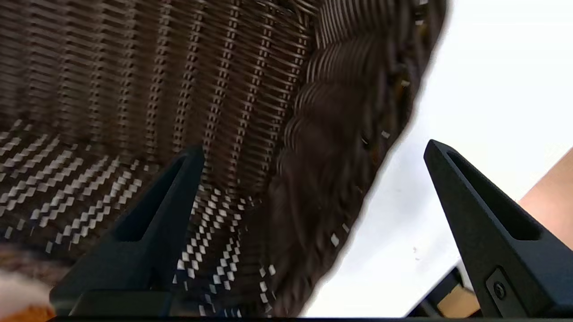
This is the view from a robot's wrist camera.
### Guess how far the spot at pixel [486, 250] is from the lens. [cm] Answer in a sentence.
The depth of the spot at pixel [486, 250] is 8.5 cm.

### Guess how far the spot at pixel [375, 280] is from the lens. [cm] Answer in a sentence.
The depth of the spot at pixel [375, 280] is 27.1 cm.

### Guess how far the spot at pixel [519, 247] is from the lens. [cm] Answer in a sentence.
The depth of the spot at pixel [519, 247] is 7.4 cm.

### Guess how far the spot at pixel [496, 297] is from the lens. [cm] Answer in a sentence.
The depth of the spot at pixel [496, 297] is 8.1 cm.

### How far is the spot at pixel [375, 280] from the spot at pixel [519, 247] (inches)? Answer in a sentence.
The actual distance between the spot at pixel [375, 280] and the spot at pixel [519, 247] is close to 8.6 in.

